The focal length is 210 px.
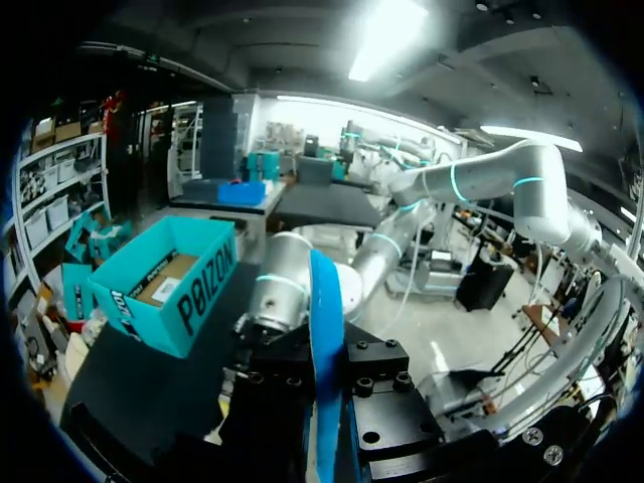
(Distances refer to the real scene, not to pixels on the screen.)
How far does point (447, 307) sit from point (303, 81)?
17.313 feet

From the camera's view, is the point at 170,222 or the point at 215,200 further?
the point at 215,200

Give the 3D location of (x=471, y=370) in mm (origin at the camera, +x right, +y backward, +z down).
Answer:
(665, -693, 572)

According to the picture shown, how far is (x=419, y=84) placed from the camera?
3092mm

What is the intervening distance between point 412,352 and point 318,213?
119.4 centimetres

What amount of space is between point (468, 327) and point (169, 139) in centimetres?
620.5

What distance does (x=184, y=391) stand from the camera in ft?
0.892

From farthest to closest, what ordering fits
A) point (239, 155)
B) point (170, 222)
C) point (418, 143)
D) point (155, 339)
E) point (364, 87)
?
point (364, 87)
point (239, 155)
point (418, 143)
point (170, 222)
point (155, 339)

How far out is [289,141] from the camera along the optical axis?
178.61 inches

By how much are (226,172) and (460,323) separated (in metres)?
2.542

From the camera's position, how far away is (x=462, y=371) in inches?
28.00

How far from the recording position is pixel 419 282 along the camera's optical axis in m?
1.858

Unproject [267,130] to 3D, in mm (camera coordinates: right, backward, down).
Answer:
(-1461, -4435, -2823)

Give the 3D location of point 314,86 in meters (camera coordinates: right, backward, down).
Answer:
(-0.312, -3.934, -3.780)

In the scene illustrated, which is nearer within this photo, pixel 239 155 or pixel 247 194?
pixel 247 194

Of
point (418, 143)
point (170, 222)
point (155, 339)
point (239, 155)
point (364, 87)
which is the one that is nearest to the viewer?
point (155, 339)

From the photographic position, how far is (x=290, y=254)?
0.403 m

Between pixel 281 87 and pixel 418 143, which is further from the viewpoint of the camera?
pixel 281 87

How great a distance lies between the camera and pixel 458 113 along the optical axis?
365.3cm

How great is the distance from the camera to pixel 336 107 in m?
4.261

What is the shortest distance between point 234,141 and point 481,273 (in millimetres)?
2520

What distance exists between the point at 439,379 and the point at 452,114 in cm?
564.8

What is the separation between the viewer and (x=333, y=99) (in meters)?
4.090
